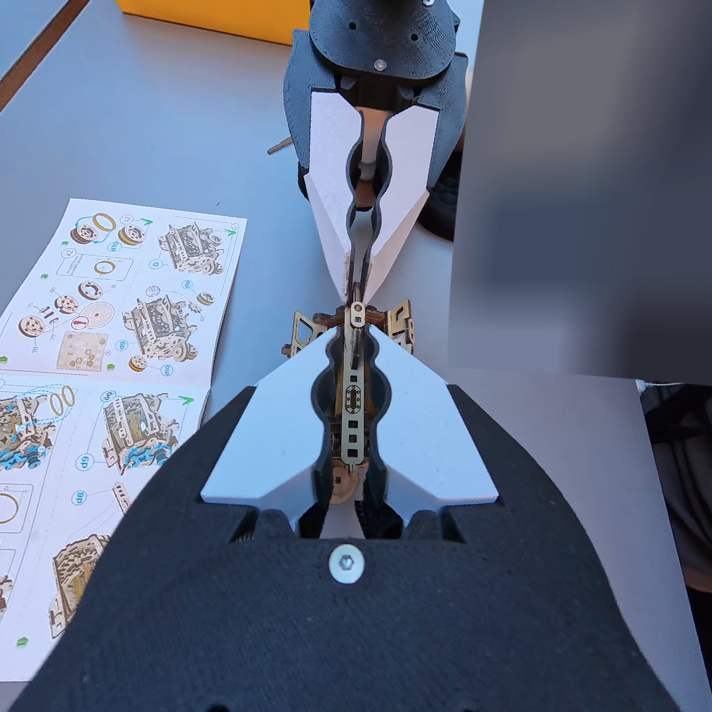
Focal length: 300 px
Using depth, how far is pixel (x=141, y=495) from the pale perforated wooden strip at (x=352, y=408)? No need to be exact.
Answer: ~3 in
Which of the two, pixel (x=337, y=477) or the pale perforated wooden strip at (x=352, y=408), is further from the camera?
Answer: Pixel (x=337, y=477)
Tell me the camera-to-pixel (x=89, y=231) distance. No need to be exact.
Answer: ~9 in
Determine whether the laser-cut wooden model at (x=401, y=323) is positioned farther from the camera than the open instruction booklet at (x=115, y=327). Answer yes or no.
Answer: No
